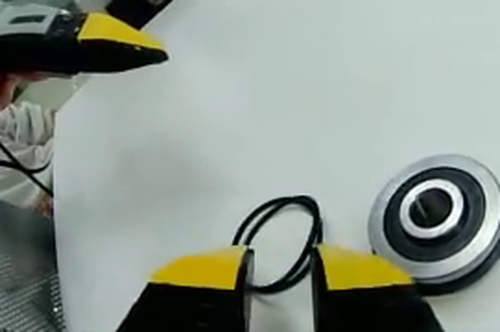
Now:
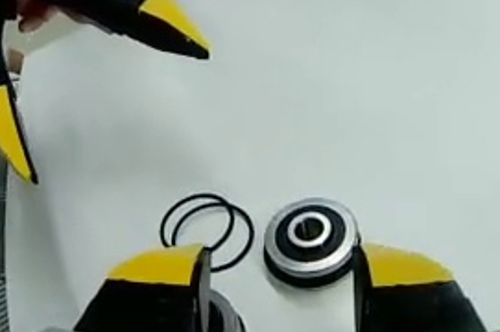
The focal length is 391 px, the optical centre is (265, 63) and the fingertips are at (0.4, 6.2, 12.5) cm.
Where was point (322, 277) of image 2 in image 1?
[470, 273]
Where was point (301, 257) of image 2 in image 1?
[429, 254]
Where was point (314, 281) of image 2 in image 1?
[457, 282]
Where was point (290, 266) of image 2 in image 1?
[419, 272]
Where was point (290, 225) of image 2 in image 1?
[401, 210]
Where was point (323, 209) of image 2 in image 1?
[442, 172]
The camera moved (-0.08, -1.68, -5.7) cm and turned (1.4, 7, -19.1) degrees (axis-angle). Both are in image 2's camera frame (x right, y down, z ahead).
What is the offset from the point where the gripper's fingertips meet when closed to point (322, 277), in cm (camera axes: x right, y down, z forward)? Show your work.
In image 1: (470, 273)
Lens distortion: too large to triangulate
Depth ~ 14.6 cm
Right of the camera ~ 2.4 cm
Down from the camera ~ 9.0 cm
From the fingertips = (right, down, depth) - fingertips = (2.4, 9.0, 14.6) - (0.4, 6.2, 12.5) = (2.0, 2.8, 2.1) cm
Would closing now pinch that exact spot? no
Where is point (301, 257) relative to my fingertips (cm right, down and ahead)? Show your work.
In image 1: (429, 254)
Lens distortion: too large to triangulate
Depth ~ 15.1 cm
Right of the camera ~ 1.5 cm
Down from the camera ~ 8.2 cm
From the fingertips = (right, down, depth) - fingertips = (1.5, 8.2, 15.1) - (0.4, 6.2, 12.5) = (1.1, 2.0, 2.6) cm
Would closing now pinch that exact spot? no
